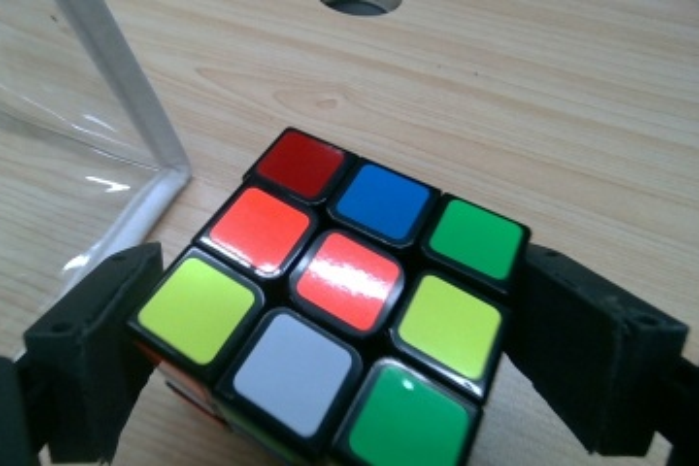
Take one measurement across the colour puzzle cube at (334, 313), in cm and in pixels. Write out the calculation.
Physical span ≈ 5.3 cm
Endpoints: (187, 251), (493, 380)
Apparent span = √((493 - 187)² + (380 - 251)²) = 332 px
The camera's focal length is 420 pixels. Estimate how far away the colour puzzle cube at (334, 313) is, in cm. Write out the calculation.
Depth = focal length · physical span / apparent span = 420 · 5.3 / 332 = 6.7 cm
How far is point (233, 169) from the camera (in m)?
0.161
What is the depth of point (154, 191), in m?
0.152
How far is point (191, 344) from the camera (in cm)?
6.5
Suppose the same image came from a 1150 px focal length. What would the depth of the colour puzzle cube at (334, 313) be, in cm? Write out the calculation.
Depth = focal length · physical span / apparent span = 1150 · 5.3 / 332 = 18.4 cm
